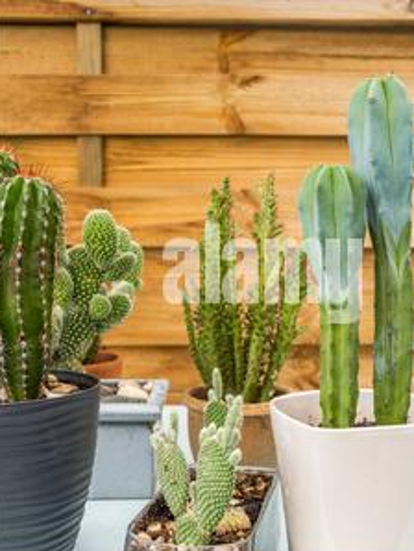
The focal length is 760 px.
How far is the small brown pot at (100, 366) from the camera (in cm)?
100.6
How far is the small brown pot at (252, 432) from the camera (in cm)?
78.6
